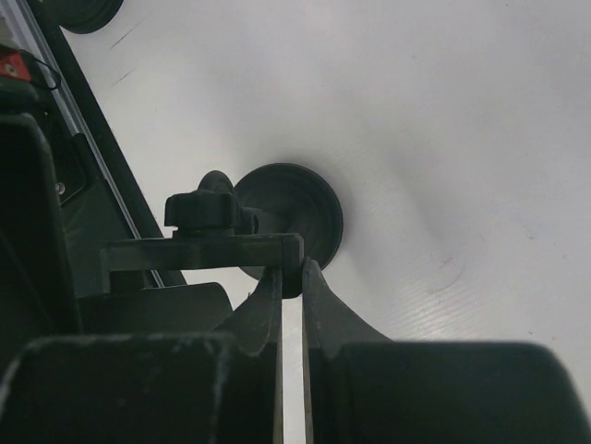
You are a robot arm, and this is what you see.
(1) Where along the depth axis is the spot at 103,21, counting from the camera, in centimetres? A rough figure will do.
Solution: 41
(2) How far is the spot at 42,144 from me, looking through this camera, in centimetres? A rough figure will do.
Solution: 8
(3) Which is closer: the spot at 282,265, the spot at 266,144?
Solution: spot at 282,265
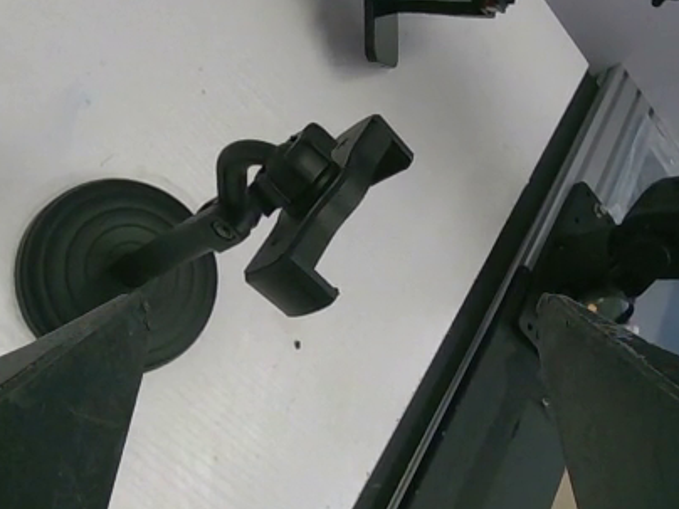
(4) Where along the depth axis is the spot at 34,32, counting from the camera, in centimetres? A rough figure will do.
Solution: 38
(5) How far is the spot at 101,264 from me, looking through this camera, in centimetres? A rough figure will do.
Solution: 36
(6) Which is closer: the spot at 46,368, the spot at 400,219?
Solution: spot at 46,368
